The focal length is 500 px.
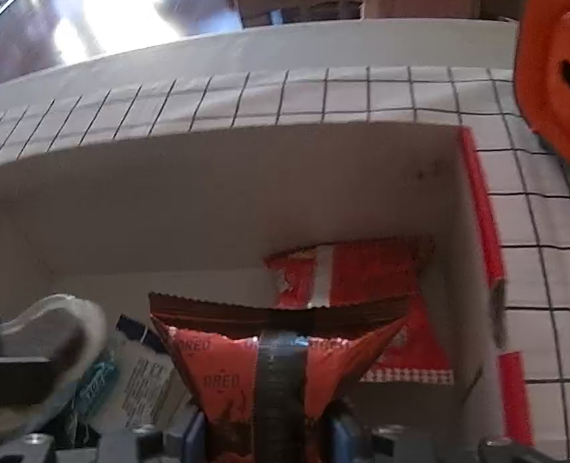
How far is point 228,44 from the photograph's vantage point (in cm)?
52.2

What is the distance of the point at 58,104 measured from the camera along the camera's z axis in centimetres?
50.6

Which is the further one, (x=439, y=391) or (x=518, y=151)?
(x=518, y=151)

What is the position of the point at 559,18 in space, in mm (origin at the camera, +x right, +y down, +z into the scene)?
(180, -147, 273)

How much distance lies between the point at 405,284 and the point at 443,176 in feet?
0.19

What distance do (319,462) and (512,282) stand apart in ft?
0.70

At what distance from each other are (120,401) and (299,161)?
0.517 ft

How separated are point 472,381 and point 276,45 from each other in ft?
1.37

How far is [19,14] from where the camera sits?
3.10m

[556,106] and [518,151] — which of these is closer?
[556,106]

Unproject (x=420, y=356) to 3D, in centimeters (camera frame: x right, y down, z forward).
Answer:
(6.1, 5.5, 21.2)

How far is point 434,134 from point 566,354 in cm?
14.5

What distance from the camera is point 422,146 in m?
0.23

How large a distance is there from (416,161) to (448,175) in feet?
0.06

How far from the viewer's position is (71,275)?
33.0 centimetres

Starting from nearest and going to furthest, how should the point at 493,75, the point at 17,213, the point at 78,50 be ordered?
the point at 17,213 < the point at 493,75 < the point at 78,50

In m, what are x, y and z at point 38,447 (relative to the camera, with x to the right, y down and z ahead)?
(-0.045, 0.038, 0.076)

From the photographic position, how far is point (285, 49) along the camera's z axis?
0.50 m

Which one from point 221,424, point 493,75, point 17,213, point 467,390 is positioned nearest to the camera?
point 221,424

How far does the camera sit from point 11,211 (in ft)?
0.94

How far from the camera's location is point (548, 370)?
24.0 cm

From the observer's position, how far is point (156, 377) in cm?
25.1

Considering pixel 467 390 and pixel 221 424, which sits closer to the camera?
pixel 221 424
